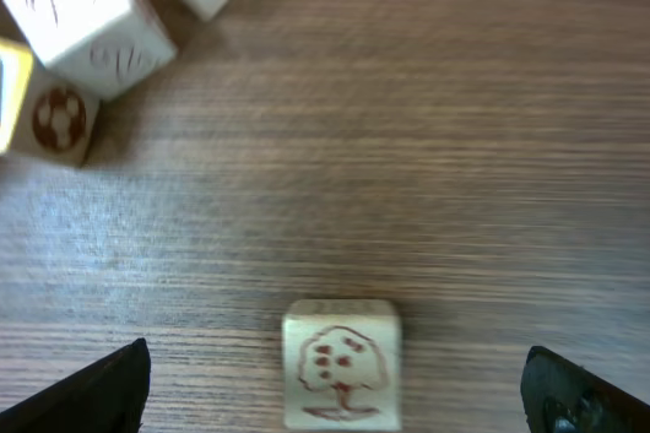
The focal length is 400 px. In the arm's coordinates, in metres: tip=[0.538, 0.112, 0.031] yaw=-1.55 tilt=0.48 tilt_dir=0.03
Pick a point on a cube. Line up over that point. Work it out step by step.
Cube: at (341, 333)
Spot straight below the gripper: (335, 352)
Gap right in the picture ≈ 0.001 m
Gap up in the picture ≈ 0.005 m
Picture right, in the arm's axes = (cos(yaw), sin(yaw)) = (cos(-1.55), sin(-1.55)) = (0.021, -1.000)
Picture up, in the arm's axes = (-sin(yaw), cos(yaw)) = (1.000, 0.021)
Move = gap right * picture right + gap up * picture up = 0.001 * (0.021, -1.000) + 0.005 * (1.000, 0.021) = (0.005, -0.001) m
Goal = tip + move = (0.538, 0.112) + (0.005, -0.001) = (0.543, 0.111) m
Length of the move = sqrt(0.005^2 + (-0.001)^2) = 0.005 m
Lined up before the move (within 0.02 m)? 0.005 < 0.02, so yes
